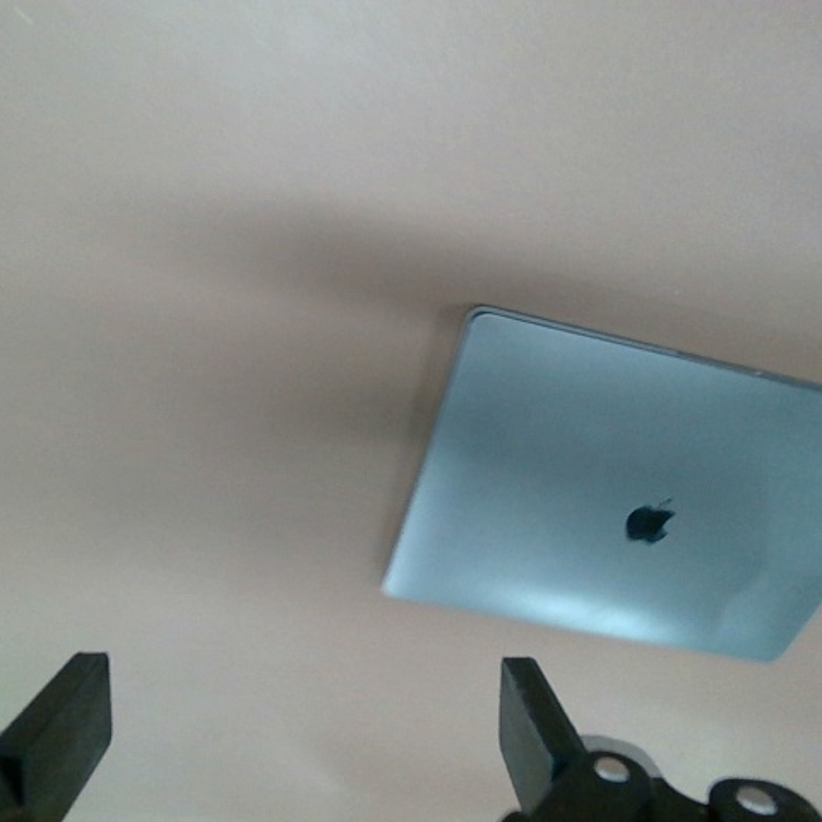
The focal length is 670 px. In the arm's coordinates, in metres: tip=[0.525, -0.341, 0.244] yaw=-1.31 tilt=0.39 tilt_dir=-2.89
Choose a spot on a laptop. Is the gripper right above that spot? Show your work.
Laptop: at (636, 497)
Spot straight below the gripper: (330, 329)
Error right in the image ≈ 0.194 m
Error up in the image ≈ -0.114 m
Image right, in the arm's axes = (cos(yaw), sin(yaw)) = (cos(-1.31), sin(-1.31)) = (0.258, -0.966)
Image up, in the arm's axes = (-sin(yaw), cos(yaw)) = (0.966, 0.258)
Move = error right * image right + error up * image up = 0.194 * (0.258, -0.966) + (-0.114) * (0.966, 0.258) = (-0.060, -0.217) m
Target = tip + move = (0.525, -0.341) + (-0.060, -0.217) = (0.465, -0.558) m
Distance to move = sqrt((-0.060)^2 + (-0.217)^2) = 0.225 m
Lined up (within 0.02 m)? 0.225 >= 0.02, so no
